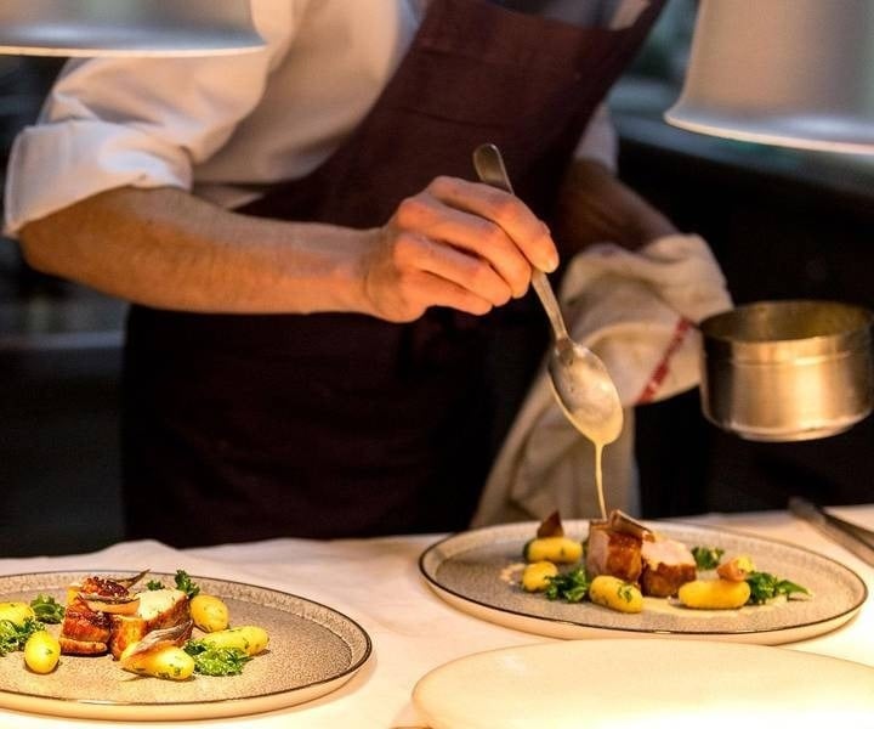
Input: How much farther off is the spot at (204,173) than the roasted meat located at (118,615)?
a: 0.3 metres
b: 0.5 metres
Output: b: 0.5 metres
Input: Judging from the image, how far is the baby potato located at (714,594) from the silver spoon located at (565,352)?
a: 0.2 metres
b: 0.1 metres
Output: a: 0.2 metres
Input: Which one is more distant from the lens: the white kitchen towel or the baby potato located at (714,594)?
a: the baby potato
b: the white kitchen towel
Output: b: the white kitchen towel
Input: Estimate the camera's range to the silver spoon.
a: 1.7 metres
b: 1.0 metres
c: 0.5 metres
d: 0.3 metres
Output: a: 1.7 metres
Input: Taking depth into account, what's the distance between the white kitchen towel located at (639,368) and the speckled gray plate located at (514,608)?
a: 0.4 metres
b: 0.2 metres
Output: a: 0.4 metres
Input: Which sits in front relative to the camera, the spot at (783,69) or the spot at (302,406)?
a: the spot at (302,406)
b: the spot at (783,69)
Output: b: the spot at (783,69)
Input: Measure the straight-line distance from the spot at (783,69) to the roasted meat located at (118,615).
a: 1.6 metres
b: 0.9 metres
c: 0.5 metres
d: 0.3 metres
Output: c: 0.5 metres
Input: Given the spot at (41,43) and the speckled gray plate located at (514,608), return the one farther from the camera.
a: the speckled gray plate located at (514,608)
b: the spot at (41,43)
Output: a: the speckled gray plate located at (514,608)
